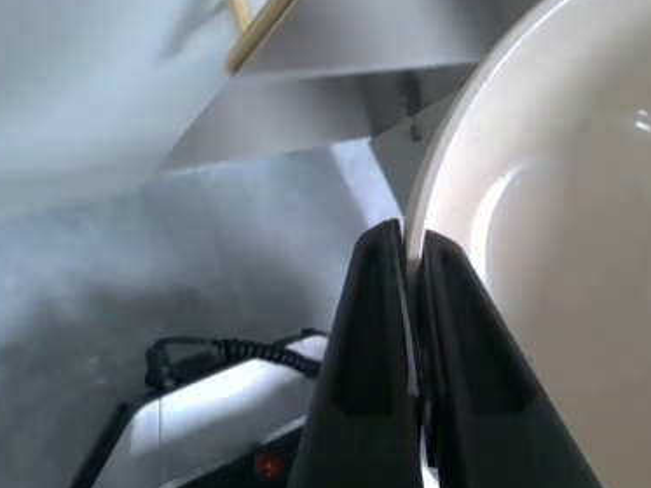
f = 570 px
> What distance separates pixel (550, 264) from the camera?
6.5 in.
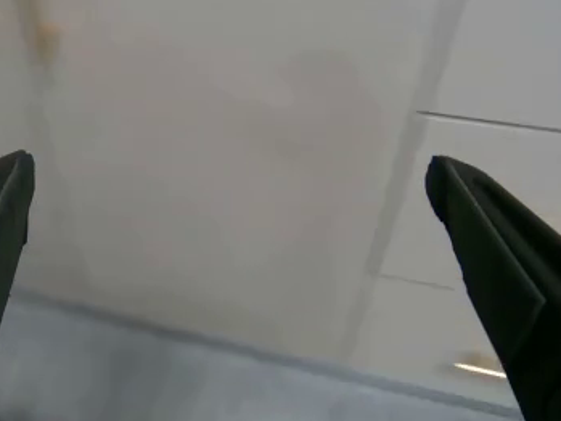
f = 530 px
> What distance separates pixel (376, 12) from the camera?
16.5 in.
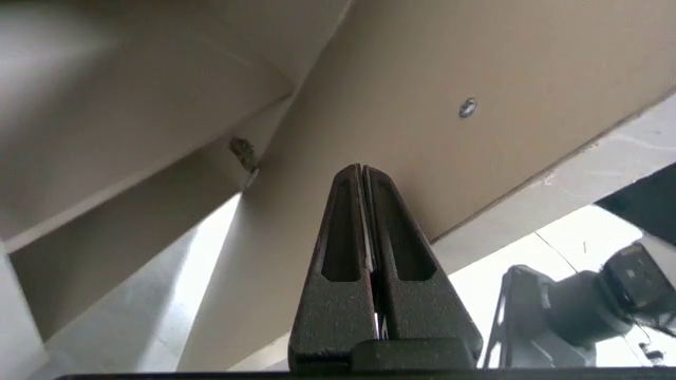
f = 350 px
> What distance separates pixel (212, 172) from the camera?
26.3 in.
